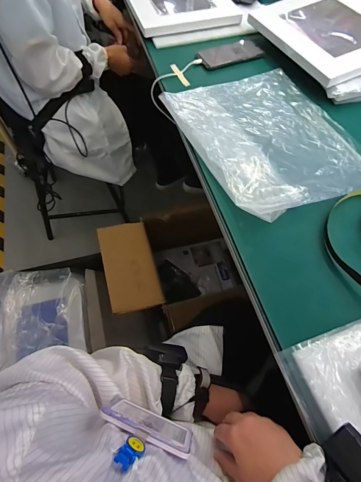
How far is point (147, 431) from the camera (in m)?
0.302
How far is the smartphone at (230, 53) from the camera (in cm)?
66.6
